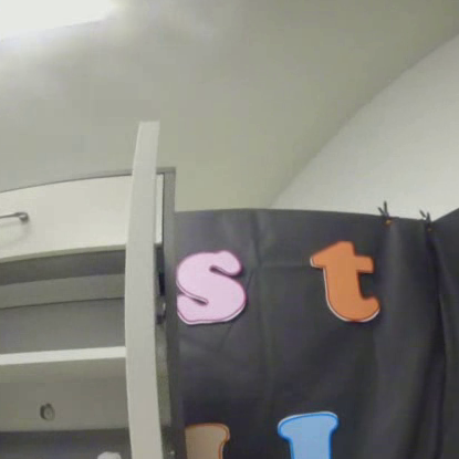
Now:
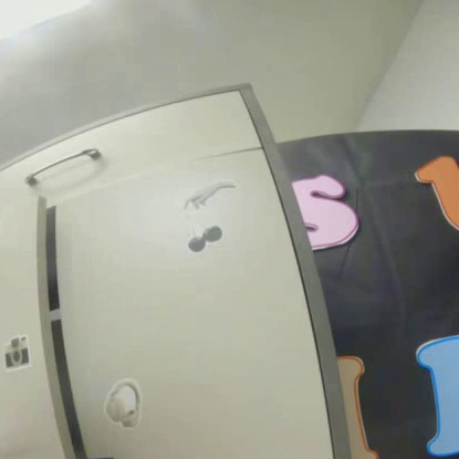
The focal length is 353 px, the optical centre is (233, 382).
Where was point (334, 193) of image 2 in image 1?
[231, 269]
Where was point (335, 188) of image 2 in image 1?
[233, 265]
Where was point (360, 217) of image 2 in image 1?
[248, 295]
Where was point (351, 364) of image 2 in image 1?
[217, 431]
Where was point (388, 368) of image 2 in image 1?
[251, 437]
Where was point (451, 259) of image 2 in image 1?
[325, 342]
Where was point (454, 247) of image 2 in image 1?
[329, 331]
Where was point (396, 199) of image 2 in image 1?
[287, 281]
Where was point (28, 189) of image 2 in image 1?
out of view
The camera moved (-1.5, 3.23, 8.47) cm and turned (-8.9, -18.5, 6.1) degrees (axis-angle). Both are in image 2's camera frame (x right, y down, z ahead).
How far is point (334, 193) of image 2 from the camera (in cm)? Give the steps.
In image 1: (231, 269)
Lens distortion: too large to triangulate
Estimated depth: about 70.9 cm
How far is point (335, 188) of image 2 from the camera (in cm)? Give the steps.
In image 1: (233, 265)
Lens distortion: too large to triangulate
Estimated depth: about 71.0 cm
